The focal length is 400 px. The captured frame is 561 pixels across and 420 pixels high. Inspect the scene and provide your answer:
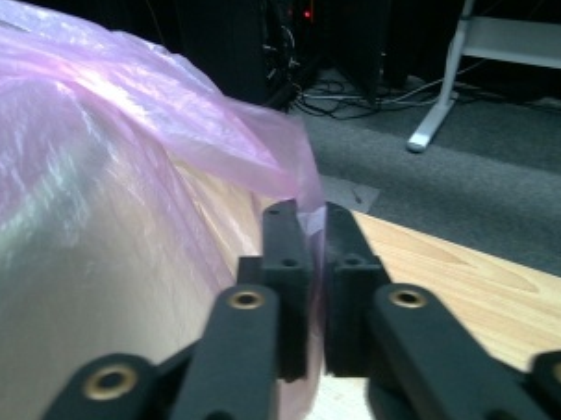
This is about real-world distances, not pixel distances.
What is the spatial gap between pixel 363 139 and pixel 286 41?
1.830 feet

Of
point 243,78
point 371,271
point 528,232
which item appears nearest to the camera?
point 371,271

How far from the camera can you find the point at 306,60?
1896 mm

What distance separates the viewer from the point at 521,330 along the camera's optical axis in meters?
0.277

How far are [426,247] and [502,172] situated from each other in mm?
1305

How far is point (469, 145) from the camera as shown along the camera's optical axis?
1572mm

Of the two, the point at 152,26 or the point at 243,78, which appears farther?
the point at 243,78

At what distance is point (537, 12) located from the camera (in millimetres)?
1522

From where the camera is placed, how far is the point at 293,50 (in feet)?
5.902

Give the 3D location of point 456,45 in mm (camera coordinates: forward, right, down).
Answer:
(1565, 682, -640)

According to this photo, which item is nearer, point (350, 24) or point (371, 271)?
point (371, 271)

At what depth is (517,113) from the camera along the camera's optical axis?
1728mm

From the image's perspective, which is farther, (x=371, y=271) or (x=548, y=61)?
(x=548, y=61)

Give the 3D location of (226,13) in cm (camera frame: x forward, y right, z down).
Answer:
(140.6, -19.1, -69.3)

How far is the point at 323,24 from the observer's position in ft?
6.124

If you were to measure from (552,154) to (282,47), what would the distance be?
3.759 ft

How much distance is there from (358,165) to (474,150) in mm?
455

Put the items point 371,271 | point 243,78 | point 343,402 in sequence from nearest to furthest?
point 371,271 → point 343,402 → point 243,78

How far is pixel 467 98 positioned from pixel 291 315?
1.995m

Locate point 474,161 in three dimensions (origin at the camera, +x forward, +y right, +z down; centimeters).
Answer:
(149.2, 71.4, -17.7)

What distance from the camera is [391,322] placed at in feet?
0.220

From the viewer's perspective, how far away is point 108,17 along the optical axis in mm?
1282

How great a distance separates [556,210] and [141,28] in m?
1.496
